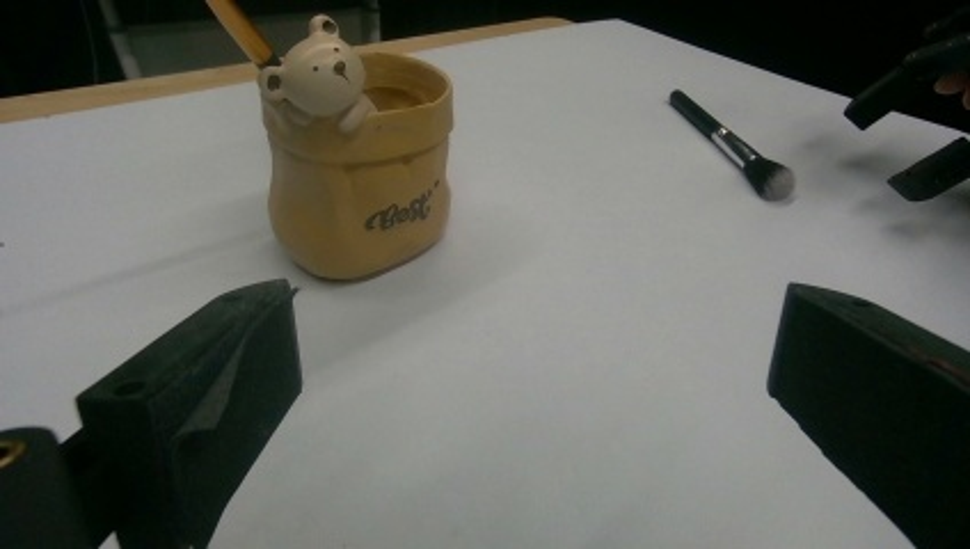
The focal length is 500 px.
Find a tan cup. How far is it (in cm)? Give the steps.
Location: (358, 188)
Edge pixels: (273, 165), (444, 165)
Apparent size = 444 - 273 = 171 px
Actual size ≈ 7.1 cm
Distance from the camera = focal length * actual size / apparent size = 500 * 7.1 / 171 = 20.8 cm
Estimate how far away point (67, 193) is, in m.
0.26
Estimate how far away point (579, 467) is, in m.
0.17
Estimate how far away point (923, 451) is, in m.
0.06
